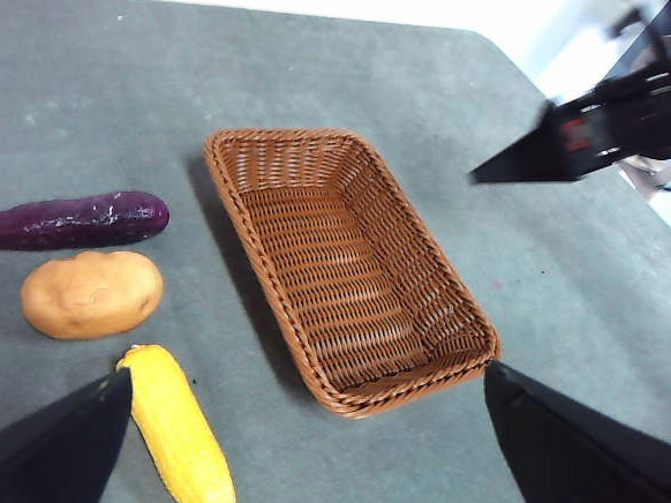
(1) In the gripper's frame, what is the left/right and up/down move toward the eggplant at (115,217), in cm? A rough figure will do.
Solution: left 16 cm, down 3 cm
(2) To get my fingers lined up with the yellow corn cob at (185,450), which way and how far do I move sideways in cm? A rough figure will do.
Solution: left 8 cm
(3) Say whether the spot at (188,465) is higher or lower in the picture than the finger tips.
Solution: lower
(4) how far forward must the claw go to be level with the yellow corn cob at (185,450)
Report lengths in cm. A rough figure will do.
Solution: 16 cm
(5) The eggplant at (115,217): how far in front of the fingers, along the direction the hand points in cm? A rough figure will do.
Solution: 30 cm
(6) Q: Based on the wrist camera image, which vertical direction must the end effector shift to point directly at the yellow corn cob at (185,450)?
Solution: down
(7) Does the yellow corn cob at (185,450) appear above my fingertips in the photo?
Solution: no
